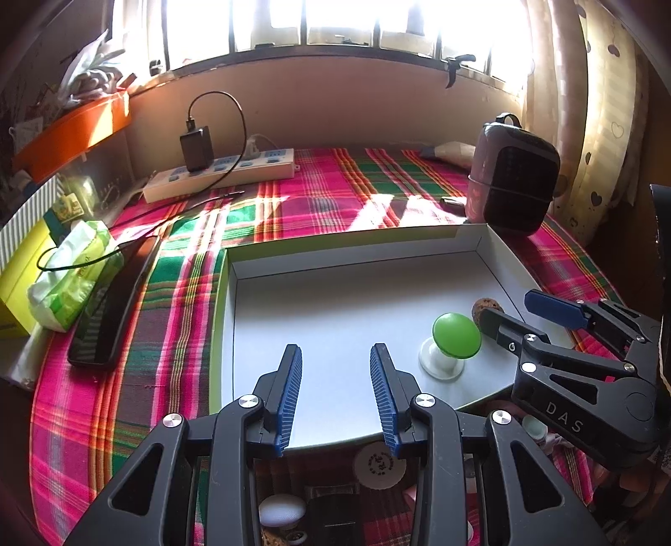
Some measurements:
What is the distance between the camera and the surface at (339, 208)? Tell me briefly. The estimated depth of the surface at (339, 208) from the camera is 11.3 inches.
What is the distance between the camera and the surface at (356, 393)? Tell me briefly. The estimated depth of the surface at (356, 393) from the camera is 5.8 inches.
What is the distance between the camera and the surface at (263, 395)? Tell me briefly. The estimated depth of the surface at (263, 395) from the camera is 3.2 inches.
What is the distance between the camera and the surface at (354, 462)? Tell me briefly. The estimated depth of the surface at (354, 462) from the camera is 4.2 inches.
